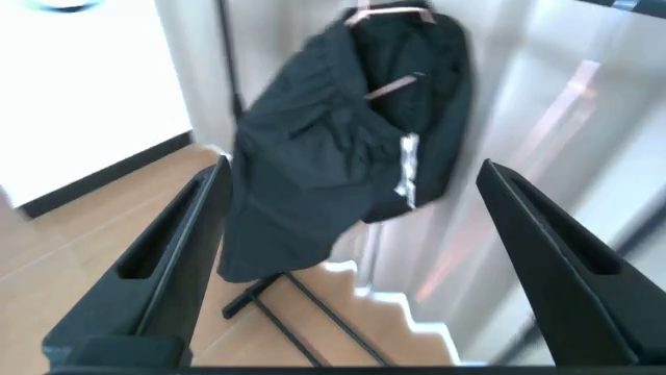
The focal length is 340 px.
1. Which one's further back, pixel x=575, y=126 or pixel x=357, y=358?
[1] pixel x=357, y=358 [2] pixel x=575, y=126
1
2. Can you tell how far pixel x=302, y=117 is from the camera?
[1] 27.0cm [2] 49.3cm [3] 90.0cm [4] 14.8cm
2
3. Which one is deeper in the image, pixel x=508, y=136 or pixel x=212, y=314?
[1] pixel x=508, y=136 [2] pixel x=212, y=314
2
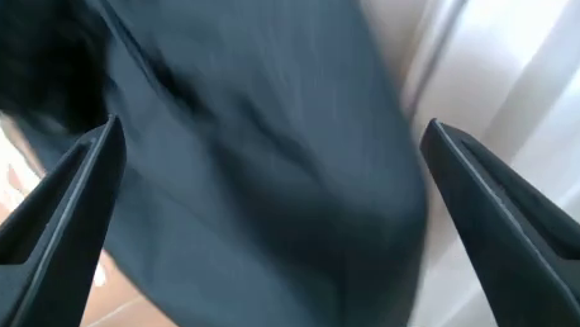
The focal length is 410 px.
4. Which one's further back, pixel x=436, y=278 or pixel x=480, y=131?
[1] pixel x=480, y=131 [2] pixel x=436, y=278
2
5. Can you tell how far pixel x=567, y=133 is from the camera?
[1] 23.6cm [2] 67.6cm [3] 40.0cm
2
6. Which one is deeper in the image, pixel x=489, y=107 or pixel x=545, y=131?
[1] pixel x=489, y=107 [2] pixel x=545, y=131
1
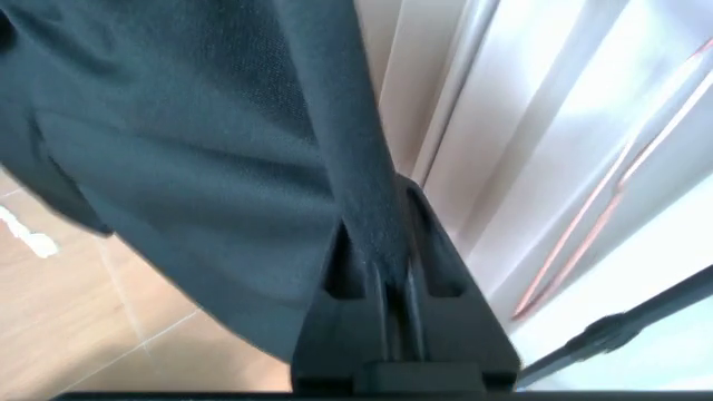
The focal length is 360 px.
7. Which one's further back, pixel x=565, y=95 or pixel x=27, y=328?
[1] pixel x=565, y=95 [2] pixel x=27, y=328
2
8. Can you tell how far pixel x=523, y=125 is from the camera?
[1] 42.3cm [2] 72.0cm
2
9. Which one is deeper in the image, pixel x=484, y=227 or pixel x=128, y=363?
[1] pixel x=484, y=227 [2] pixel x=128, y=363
2
